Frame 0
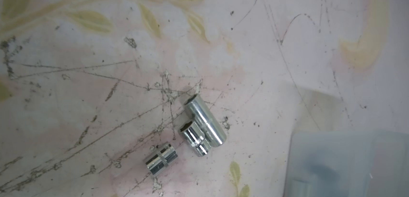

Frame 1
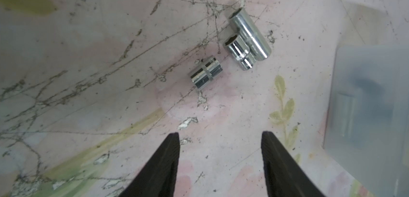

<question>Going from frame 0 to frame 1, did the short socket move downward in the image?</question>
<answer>No.</answer>
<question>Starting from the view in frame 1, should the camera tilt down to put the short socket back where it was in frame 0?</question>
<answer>No.</answer>
